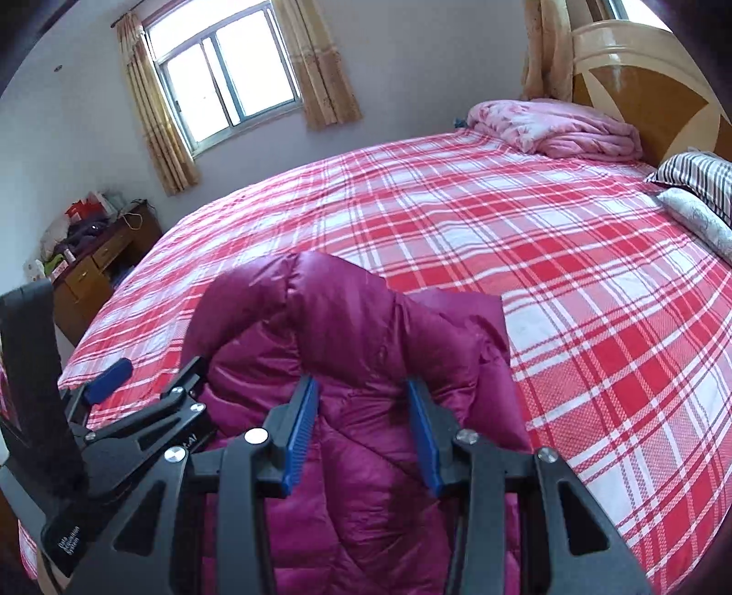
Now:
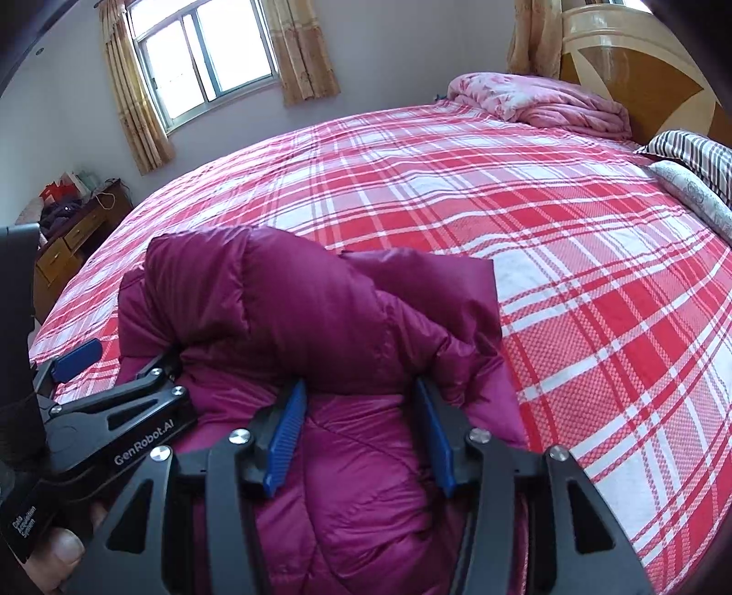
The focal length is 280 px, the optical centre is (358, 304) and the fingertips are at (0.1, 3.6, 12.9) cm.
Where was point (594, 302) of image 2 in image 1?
[593, 348]
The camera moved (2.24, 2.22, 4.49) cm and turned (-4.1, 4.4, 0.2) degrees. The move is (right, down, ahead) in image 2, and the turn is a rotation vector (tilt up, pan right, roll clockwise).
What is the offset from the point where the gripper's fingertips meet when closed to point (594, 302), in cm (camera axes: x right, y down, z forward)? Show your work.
Match in image 1: (593, 348)
Lens distortion: too large to triangulate
Estimated depth ≈ 12.4 cm
Right of the camera ≈ 14.4 cm
Down from the camera ≈ -0.2 cm
From the fingertips = (right, down, depth) - fingertips = (14.4, -0.2, 12.4) - (0.1, 3.6, 12.9) = (14.3, -3.8, -0.5) cm
Is that point where the fingertips would close? no
